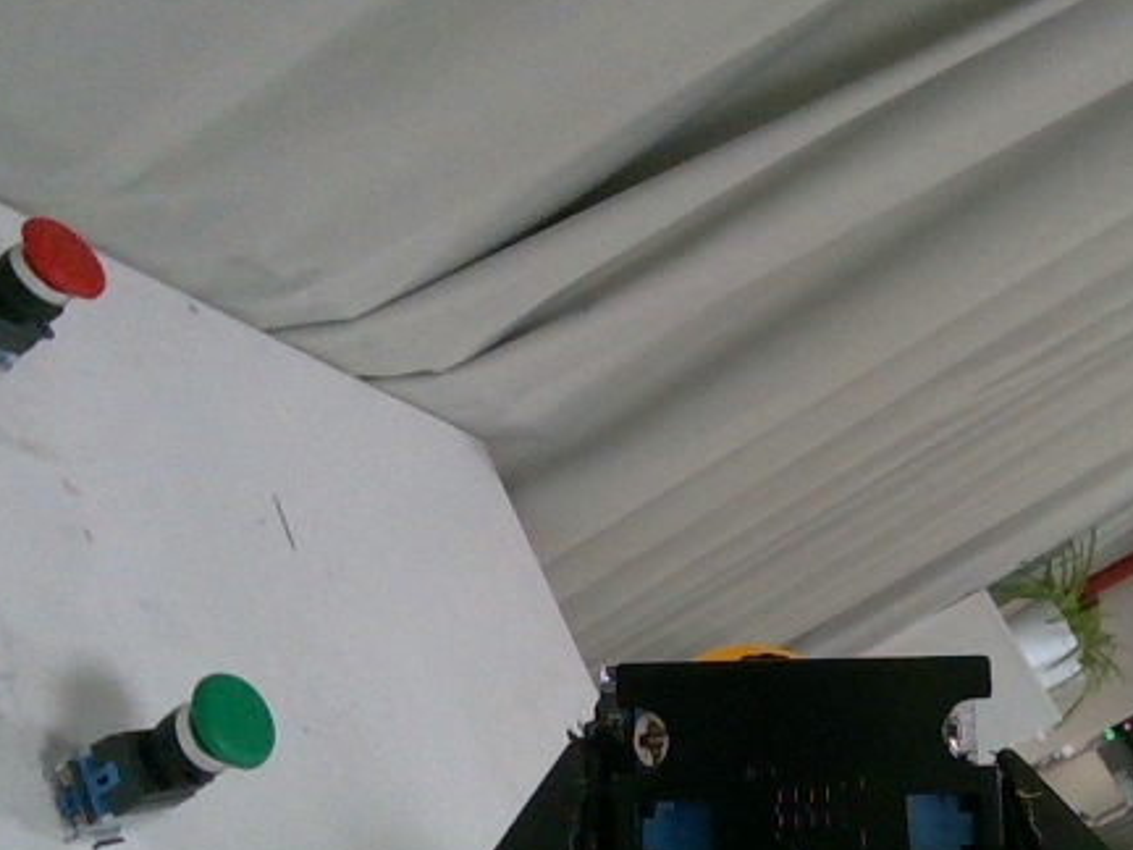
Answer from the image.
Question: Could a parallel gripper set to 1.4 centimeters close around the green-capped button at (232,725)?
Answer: no

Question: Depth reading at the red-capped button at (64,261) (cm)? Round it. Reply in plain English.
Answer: Maybe 43 centimeters.

